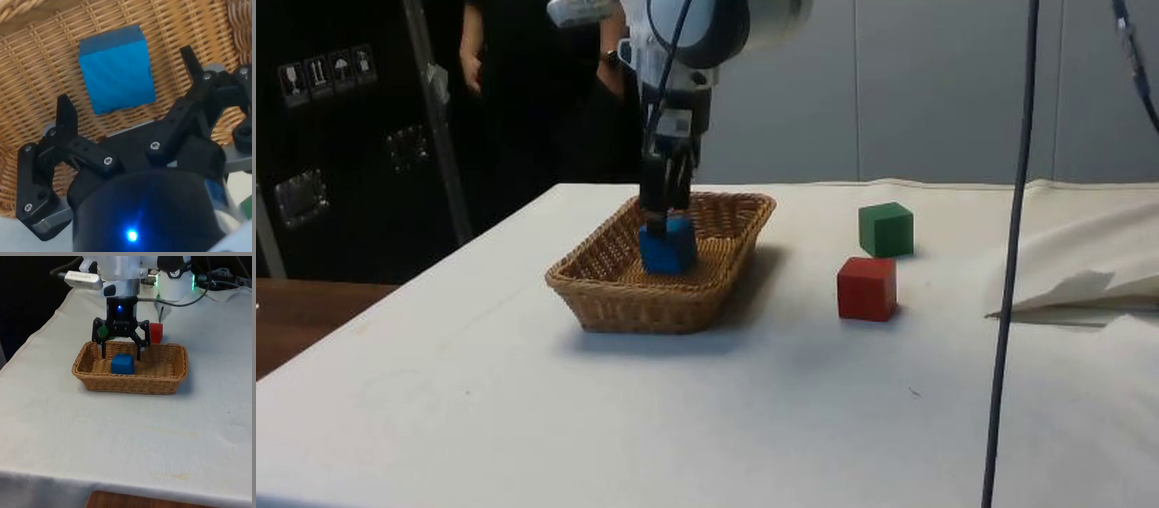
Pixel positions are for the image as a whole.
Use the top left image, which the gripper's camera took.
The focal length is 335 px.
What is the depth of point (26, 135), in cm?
34.2
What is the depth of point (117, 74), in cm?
25.0
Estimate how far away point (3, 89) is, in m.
0.32
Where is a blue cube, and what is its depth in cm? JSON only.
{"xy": [118, 68], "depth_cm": 24.8}
